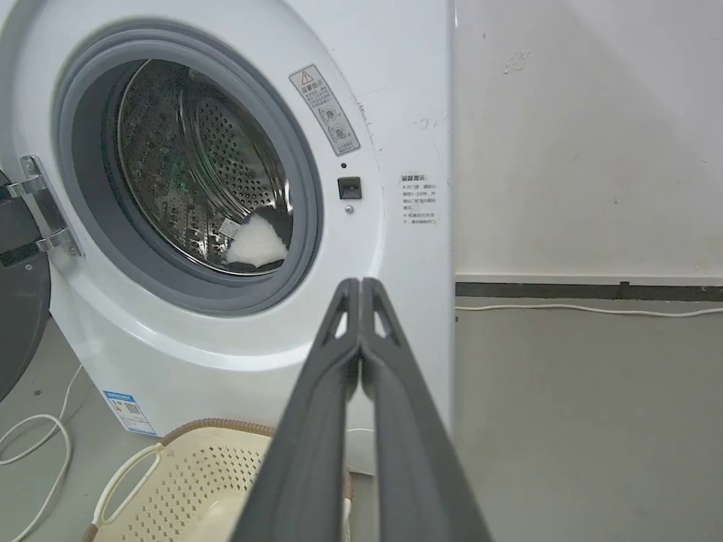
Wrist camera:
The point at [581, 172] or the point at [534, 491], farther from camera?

the point at [581, 172]

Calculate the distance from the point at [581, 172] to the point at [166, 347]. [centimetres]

85.5 centimeters

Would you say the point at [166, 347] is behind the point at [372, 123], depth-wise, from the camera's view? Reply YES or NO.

YES

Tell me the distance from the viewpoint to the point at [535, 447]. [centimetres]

60.7 centimeters

